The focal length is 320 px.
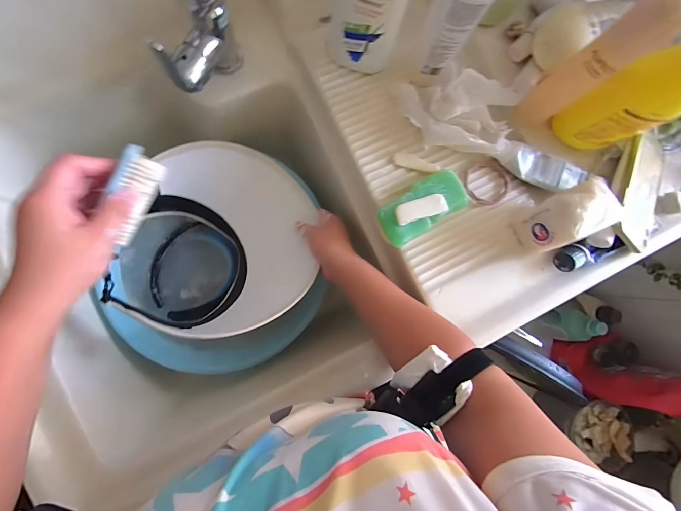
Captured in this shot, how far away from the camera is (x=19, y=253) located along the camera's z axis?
0.726ft

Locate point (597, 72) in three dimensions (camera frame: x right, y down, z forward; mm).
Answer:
(248, -177, 305)

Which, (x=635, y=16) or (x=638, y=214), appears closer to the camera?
(x=635, y=16)

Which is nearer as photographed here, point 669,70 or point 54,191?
point 54,191

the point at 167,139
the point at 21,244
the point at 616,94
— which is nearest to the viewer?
the point at 21,244

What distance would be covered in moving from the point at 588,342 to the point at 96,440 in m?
1.56

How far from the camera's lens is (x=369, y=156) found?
0.39 meters

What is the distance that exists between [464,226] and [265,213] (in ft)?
0.92

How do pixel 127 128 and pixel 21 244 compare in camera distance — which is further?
pixel 127 128

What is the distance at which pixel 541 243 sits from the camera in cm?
36.0

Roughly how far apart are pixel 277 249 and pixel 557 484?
1.305 ft

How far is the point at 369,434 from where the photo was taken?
211 millimetres

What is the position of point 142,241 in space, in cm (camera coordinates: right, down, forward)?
(-30.7, -2.2, 49.1)

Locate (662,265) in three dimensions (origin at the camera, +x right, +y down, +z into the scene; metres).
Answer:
(1.030, 0.032, 1.012)

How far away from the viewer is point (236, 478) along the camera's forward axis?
0.20 m

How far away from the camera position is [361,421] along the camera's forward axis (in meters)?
0.23

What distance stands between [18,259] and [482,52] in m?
0.52

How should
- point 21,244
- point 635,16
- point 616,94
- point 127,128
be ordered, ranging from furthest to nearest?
point 127,128
point 616,94
point 635,16
point 21,244

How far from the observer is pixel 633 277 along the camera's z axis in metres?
1.13

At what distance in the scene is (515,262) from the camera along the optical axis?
0.39 m

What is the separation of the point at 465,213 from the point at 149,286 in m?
0.47

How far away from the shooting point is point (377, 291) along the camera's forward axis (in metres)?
0.36

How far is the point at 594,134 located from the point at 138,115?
604mm
